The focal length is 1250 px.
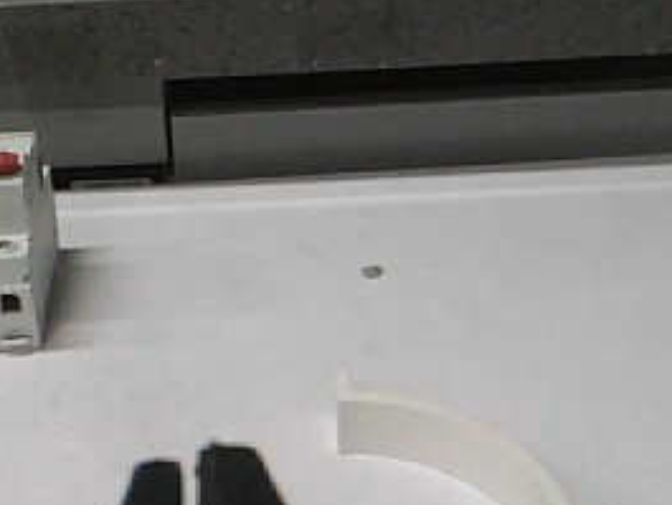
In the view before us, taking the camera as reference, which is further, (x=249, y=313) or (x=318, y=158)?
(x=318, y=158)

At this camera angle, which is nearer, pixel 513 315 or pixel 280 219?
pixel 513 315

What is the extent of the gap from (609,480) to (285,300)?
5.82 inches

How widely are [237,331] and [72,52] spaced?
0.153m

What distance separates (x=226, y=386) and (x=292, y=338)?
39 millimetres

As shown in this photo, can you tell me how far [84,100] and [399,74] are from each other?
14.5 cm

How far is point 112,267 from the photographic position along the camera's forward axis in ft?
1.700

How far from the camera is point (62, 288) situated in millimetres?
504

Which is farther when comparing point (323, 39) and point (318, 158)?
point (318, 158)

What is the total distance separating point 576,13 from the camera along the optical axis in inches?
21.76

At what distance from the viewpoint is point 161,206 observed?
1.855 feet

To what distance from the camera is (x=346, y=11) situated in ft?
1.775

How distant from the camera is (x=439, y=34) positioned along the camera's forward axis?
0.551m

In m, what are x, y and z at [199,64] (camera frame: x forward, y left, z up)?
(0.546, 0.060, 0.083)

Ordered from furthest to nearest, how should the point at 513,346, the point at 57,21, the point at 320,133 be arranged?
the point at 320,133 → the point at 57,21 → the point at 513,346

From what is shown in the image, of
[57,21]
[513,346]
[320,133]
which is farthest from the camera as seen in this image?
[320,133]

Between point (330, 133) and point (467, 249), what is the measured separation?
9.4cm

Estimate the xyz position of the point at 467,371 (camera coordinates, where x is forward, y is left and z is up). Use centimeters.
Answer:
(45.4, -4.6, -4.2)

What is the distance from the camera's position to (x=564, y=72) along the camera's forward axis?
1.935 ft

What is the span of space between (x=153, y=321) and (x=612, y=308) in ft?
0.572

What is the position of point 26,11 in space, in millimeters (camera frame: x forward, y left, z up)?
(524, 133, 104)

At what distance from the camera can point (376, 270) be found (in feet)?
1.691

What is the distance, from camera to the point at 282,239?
1.768 feet
